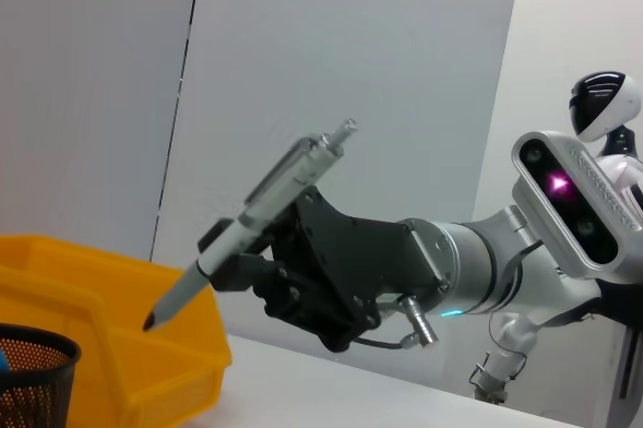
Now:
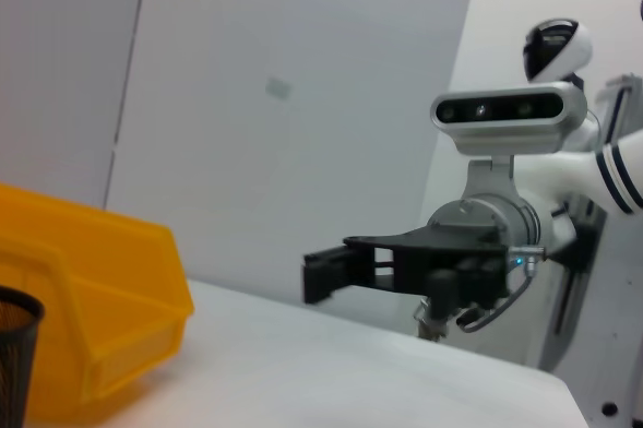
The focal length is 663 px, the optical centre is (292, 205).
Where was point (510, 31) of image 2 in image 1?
[555, 87]
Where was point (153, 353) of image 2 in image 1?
[191, 403]
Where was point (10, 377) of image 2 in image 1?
[45, 417]
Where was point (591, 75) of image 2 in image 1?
[640, 129]
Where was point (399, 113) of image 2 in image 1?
[438, 164]
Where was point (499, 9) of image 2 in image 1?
[543, 66]
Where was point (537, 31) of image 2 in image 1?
[583, 84]
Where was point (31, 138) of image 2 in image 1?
[80, 196]
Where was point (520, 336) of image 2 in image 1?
[584, 401]
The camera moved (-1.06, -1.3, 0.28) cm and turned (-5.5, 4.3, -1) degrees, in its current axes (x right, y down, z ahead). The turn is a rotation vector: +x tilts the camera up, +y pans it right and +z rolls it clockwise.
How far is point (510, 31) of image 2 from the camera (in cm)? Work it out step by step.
Match in image 1: (555, 87)
Lens distortion: small
Without the rotation = (555, 87) rotated by (5.5, -4.3, 1) degrees = (506, 28)
Shift in x = 506 − 510 = -4 px, too small to triangulate
Estimated depth ≈ 243.4 cm
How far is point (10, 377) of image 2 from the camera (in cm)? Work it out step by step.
Match in image 1: (45, 417)
Lens distortion: small
Without the rotation = (45, 417) rotated by (5.5, -4.3, 1) degrees = (-9, 349)
Shift in y = 349 − 377 = -28 px
Pixels from centre = 349 − 205 = 144 px
Depth = (focal length × move down − pixels from centre × move ahead) / shift = (663 × (-1.3) − 144 × 0.28) / (-28) = (-861.9 − 40.32) / (-28) = -902.22 / (-28) = 32.2 cm
